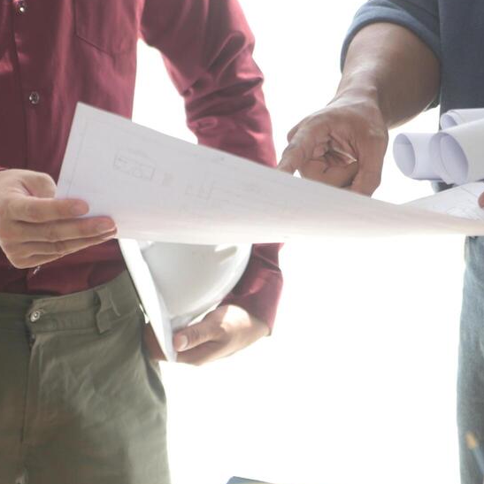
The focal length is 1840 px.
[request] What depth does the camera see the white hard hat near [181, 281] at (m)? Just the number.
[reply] 2.06
